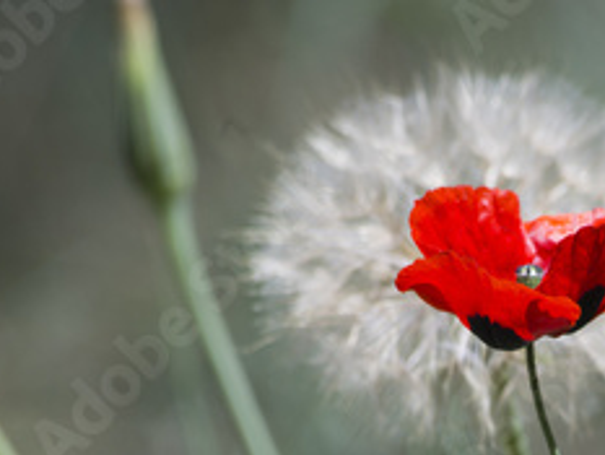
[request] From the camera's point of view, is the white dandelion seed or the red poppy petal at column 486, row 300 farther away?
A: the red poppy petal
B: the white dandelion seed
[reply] B: the white dandelion seed
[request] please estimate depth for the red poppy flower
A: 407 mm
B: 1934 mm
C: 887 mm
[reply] A: 407 mm
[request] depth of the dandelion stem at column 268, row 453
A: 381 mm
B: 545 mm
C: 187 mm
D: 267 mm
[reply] B: 545 mm
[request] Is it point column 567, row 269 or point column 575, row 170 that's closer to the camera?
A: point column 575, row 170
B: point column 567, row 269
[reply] B: point column 567, row 269
